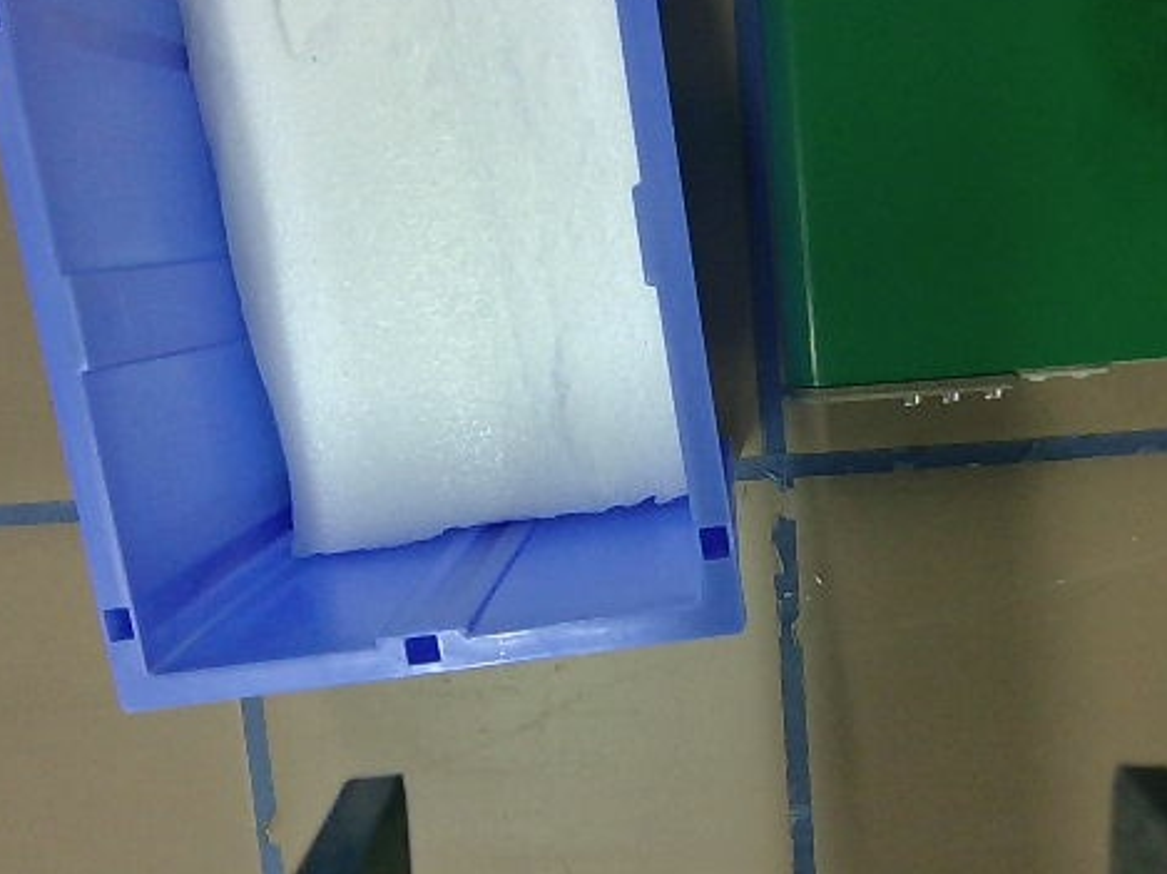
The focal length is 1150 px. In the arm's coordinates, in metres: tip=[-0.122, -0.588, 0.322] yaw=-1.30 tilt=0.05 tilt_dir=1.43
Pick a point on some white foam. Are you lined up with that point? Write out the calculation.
White foam: pixel (401, 31)
Where the gripper would land: (735, 515)
Gap right in the picture: about -0.123 m
Gap up in the picture: about 0.167 m
Picture right, in the arm's axes = (cos(yaw), sin(yaw)) = (cos(-1.30), sin(-1.30)) = (0.267, -0.964)
Picture up, in the arm's axes = (-sin(yaw), cos(yaw)) = (0.964, 0.267)
Move = gap right * picture right + gap up * picture up = -0.123 * (0.267, -0.964) + 0.167 * (0.964, 0.267) = (0.128, 0.163) m
New position = tip + move = (-0.122, -0.588) + (0.128, 0.163) = (0.006, -0.425) m
Distance to move = sqrt(0.128^2 + 0.163^2) = 0.207 m
Lined up (within 0.02 m)? 0.207 >= 0.02, so no
